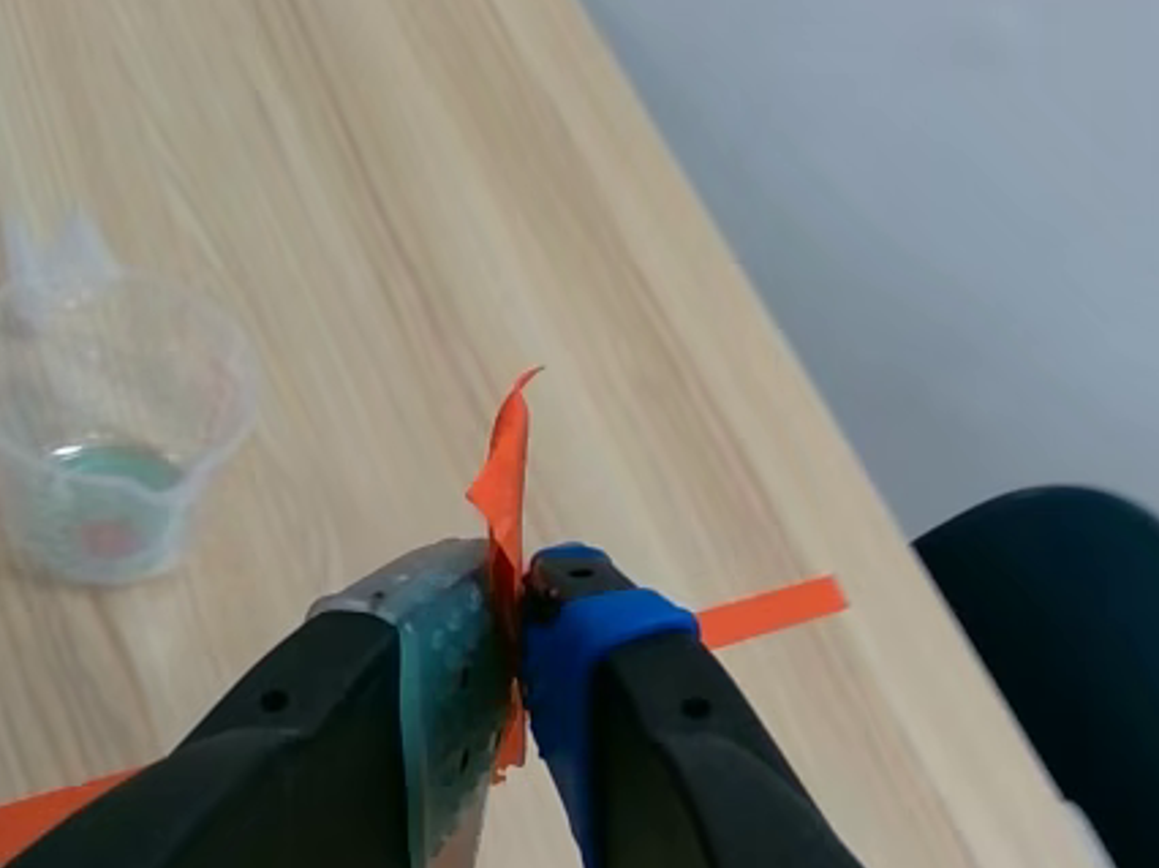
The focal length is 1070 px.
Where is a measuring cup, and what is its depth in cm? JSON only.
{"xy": [104, 390], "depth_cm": 43.8}
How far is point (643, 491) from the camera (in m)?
0.530
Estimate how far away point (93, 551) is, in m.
0.375
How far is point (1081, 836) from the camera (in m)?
0.530
